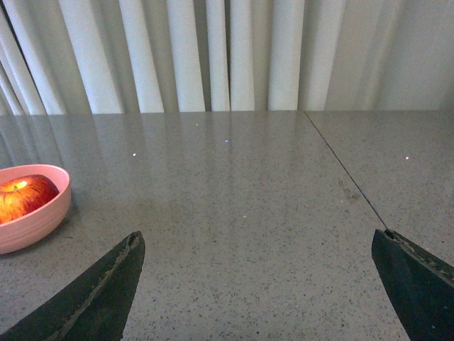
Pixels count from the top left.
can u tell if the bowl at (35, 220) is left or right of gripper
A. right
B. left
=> B. left
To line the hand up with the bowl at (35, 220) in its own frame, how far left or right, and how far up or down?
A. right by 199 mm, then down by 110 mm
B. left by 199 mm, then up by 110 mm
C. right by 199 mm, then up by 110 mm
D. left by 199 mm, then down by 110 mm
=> D. left by 199 mm, then down by 110 mm
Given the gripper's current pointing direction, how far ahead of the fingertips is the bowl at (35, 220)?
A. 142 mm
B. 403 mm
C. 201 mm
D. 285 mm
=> A. 142 mm
